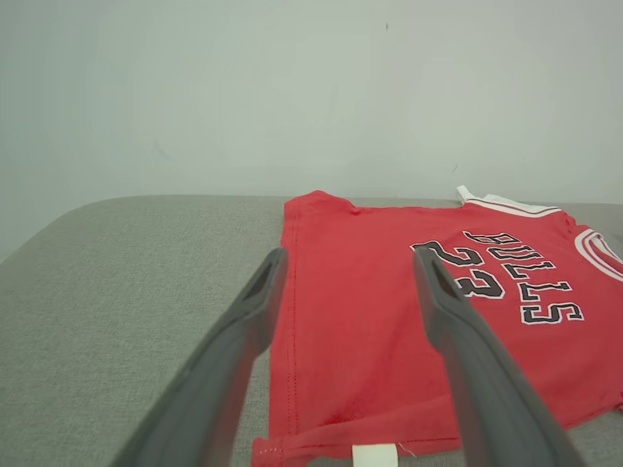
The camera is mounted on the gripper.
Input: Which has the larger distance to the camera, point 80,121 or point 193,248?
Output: Point 80,121
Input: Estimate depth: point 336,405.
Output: 20.5 cm
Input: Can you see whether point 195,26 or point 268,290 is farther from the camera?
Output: Point 195,26
